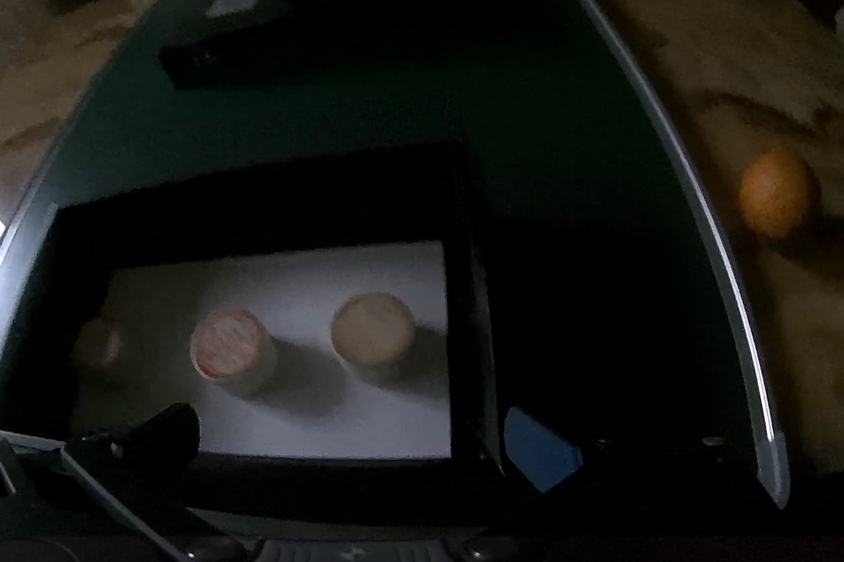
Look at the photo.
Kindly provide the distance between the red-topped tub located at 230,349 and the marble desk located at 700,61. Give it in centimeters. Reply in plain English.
distance from the red-topped tub located at 230,349 to the marble desk located at 700,61 is roughly 48.9 centimeters

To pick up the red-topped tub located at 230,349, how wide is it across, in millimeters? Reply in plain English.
For the red-topped tub located at 230,349, the width is 40 millimeters.

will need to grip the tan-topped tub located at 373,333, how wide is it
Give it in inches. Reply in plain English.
The span of the tan-topped tub located at 373,333 from edge to edge is 1.6 inches.

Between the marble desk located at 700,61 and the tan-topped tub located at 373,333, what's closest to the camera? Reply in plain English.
Between the marble desk located at 700,61 and the tan-topped tub located at 373,333, the one that comes first in depth is the tan-topped tub.

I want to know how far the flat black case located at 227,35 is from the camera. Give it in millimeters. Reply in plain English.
The camera sees the flat black case located at 227,35 at a depth of 370 millimeters.

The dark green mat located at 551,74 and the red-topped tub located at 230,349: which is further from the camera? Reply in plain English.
Depth comparison of the dark green mat located at 551,74 and the red-topped tub located at 230,349: the farther is the dark green mat.

